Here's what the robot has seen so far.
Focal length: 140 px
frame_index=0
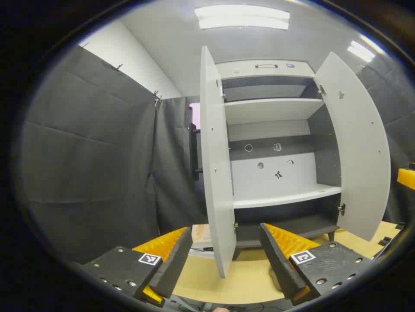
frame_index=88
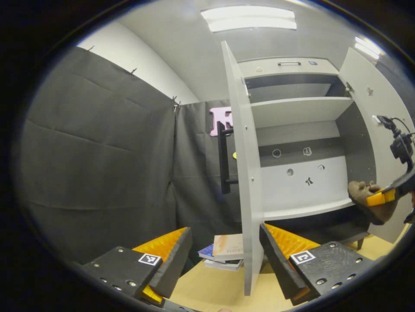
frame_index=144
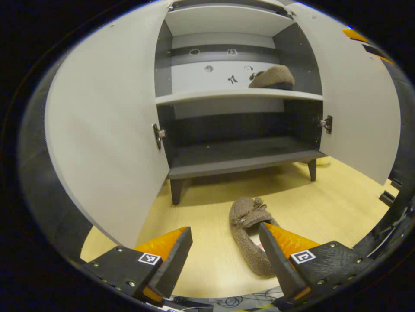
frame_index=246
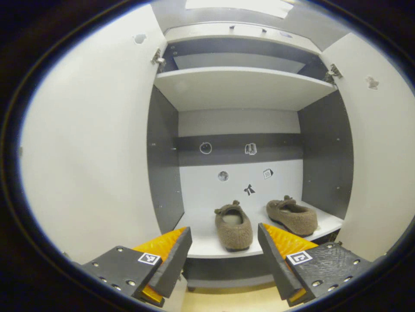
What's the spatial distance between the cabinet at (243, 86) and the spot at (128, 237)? 48.5 cm
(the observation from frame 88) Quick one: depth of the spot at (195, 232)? 105.1 cm
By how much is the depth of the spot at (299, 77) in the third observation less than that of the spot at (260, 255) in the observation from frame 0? 13.2 cm
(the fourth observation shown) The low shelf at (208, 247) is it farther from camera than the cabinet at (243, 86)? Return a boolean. false
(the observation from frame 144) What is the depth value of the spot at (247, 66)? 49.1 cm
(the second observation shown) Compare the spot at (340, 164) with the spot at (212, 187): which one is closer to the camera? the spot at (340, 164)
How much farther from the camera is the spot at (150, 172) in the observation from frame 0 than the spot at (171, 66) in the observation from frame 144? 84.8 cm
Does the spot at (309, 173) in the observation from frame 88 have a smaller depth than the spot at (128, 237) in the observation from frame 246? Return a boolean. false
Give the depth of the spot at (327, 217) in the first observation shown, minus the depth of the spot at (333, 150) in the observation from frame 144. 17.5 cm
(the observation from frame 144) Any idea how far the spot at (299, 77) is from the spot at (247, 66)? 24.2 cm
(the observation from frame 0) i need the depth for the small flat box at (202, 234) 73.5 cm
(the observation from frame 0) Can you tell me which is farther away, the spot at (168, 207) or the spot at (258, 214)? the spot at (168, 207)
